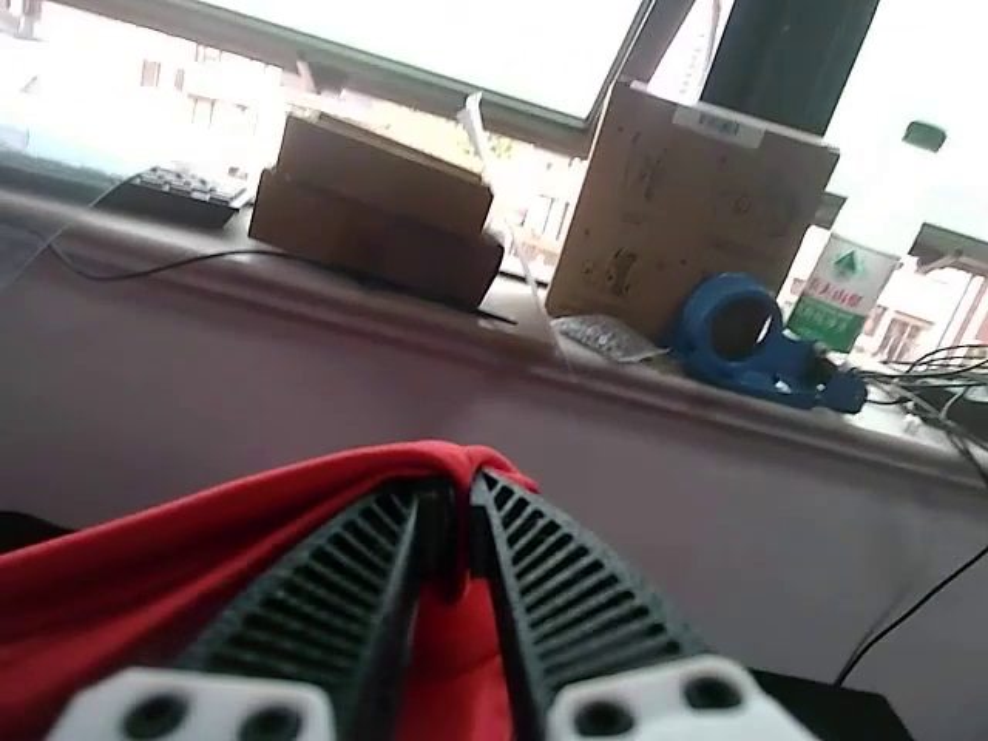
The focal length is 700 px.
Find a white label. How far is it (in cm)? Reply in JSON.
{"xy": [718, 127], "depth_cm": 56.7}
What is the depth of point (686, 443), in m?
0.619
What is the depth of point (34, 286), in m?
0.549
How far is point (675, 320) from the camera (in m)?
0.624
